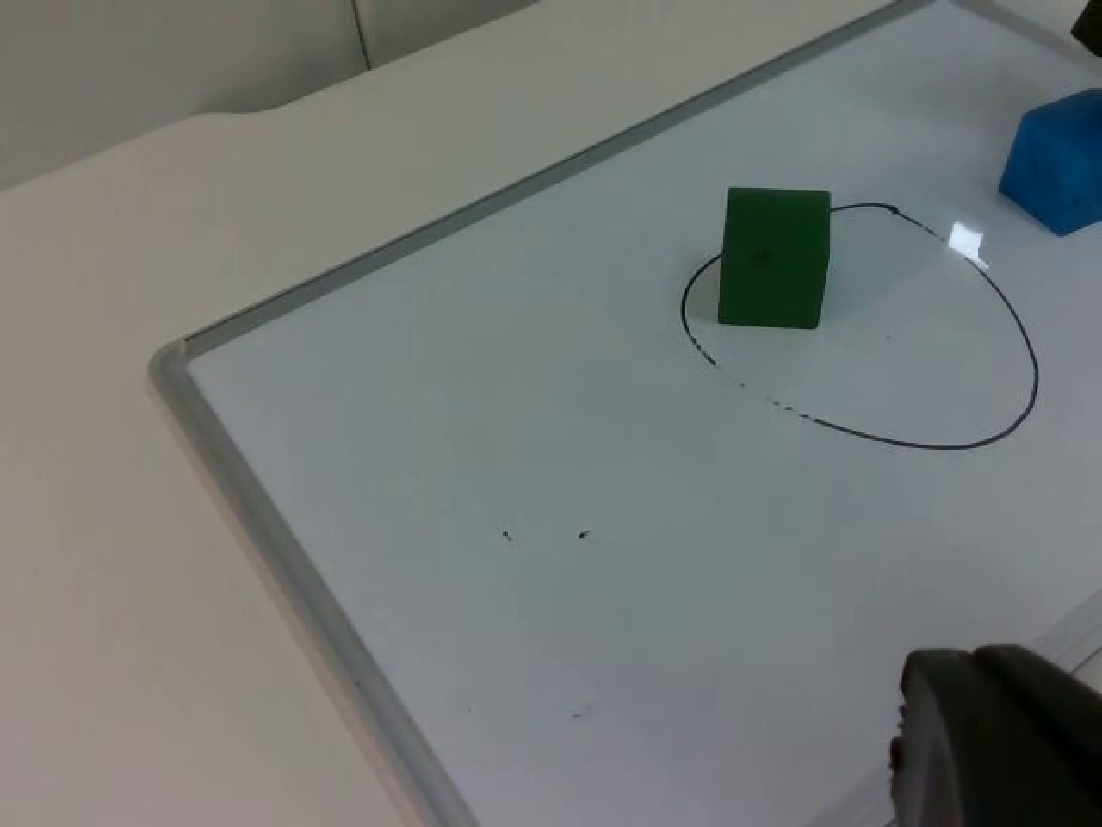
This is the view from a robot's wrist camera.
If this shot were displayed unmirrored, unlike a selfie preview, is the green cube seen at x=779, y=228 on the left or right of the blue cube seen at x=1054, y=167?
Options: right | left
left

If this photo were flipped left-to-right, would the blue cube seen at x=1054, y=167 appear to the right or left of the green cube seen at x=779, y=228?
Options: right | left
left

